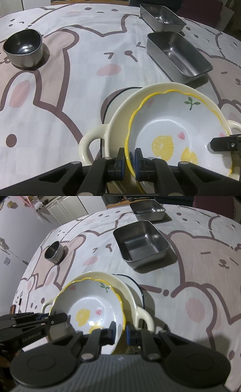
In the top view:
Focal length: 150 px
distance from camera to the lemon-print bowl seen at (174, 130)?
189 millimetres
Estimate the camera's range to the round steel bowl seen at (22, 48).
288 millimetres
When you look at this picture and think about how far things are from the camera, which would you say is nearer, the spot at pixel (112, 36) or the cartoon-animal tablecloth seen at (65, 98)?
the cartoon-animal tablecloth seen at (65, 98)
What distance separates the cream two-handled dish seen at (117, 122) from the camera?
149 millimetres
